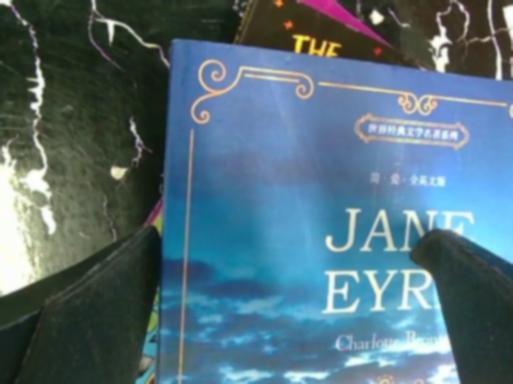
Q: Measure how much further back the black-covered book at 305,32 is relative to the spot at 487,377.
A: Around 0.069 meters, I think.
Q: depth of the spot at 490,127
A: Somewhere near 0.137 meters.
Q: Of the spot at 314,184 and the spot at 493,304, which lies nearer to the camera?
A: The closer one is the spot at 493,304.
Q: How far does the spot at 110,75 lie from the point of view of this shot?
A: The camera is 0.199 meters from the spot at 110,75.
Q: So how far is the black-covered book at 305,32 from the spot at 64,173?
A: 0.111 meters
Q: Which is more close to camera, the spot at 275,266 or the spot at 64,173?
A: It's the spot at 275,266.
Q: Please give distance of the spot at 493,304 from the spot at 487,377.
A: Looks like 0.018 meters.
